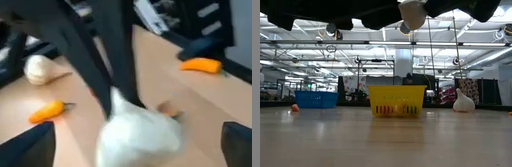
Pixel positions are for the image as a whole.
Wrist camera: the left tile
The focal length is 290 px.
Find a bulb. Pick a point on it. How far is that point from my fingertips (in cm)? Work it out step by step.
Where the fingertips would meet: pixel (143, 138), depth ≈ 11.0 cm
Bulb: pixel (135, 139), depth ≈ 10.8 cm
Forward = object depth - fingertip depth = 10.8 - 11.0 = -0.2 cm
Right of the fingertips ≈ -0.3 cm
Down from the fingertips ≈ 0.0 cm
Straight-line distance = √(forward² + right² + down²) = √((-0.2)² + (-0.3)² + 0.0²) = 0.4 cm
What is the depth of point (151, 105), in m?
0.329
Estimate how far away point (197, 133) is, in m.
0.274
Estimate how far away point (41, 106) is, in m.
0.406
